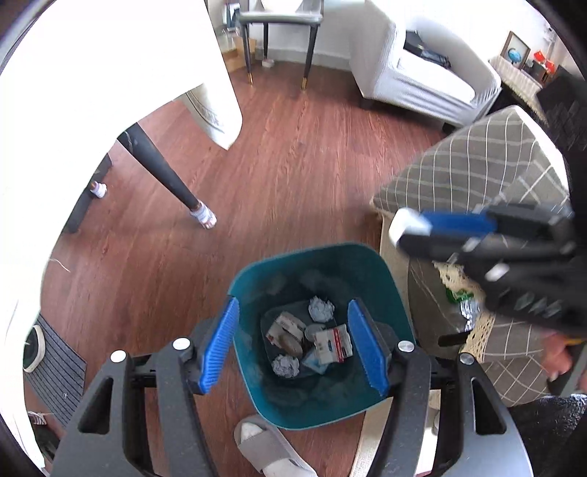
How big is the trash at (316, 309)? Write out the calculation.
Physical span ≈ 6.3 cm
Endpoints: (308, 306), (333, 315)
Apparent span = √((333 − 308)² + (315 − 306)²) = 27 px
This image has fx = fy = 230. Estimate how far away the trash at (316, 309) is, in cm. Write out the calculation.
Distance from the camera = focal length × physical span ÷ apparent span = 230 × 6.3 ÷ 27 = 53.7 cm
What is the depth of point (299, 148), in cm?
78.1
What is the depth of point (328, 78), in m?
1.100
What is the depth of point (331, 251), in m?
0.313
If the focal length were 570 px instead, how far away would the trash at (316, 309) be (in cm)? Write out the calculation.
Distance from the camera = focal length × physical span ÷ apparent span = 570 × 6.3 ÷ 27 = 133.0 cm
